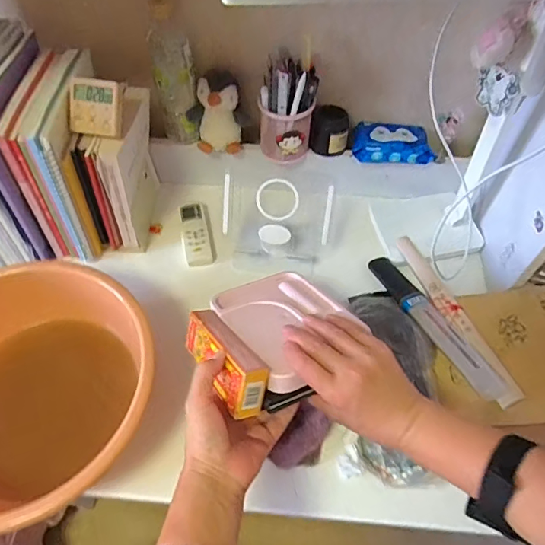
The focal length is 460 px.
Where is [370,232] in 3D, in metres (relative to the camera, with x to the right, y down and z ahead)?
(0.166, -0.068, 0.776)

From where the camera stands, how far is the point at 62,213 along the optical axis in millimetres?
660

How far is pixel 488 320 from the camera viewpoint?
2.062ft

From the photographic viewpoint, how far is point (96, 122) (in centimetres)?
59.3

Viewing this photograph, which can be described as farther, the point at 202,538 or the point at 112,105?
the point at 112,105

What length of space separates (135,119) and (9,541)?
91.4 cm

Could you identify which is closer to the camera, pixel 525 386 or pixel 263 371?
pixel 263 371

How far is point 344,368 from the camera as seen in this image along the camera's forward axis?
1.387 ft

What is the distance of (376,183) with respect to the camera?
80.1 cm

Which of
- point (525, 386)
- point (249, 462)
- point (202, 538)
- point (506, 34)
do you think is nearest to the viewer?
point (202, 538)

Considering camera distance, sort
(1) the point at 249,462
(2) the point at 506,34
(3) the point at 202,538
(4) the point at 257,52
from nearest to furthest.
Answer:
(3) the point at 202,538
(1) the point at 249,462
(2) the point at 506,34
(4) the point at 257,52

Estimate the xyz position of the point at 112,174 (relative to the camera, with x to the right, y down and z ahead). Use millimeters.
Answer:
(-219, -134, 625)

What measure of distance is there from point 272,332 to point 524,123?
46.3 centimetres

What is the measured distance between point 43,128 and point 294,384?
427 mm

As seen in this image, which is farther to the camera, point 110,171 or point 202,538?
point 110,171

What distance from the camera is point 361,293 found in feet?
2.353

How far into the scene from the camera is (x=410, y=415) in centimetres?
40.7

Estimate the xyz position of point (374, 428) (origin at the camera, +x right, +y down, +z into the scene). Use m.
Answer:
(0.093, 0.142, 0.416)

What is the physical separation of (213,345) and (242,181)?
0.399 m

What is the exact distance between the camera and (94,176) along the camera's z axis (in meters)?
0.628

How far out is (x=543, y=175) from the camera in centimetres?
58.9

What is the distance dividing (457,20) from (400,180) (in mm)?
251

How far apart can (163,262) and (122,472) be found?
329 mm
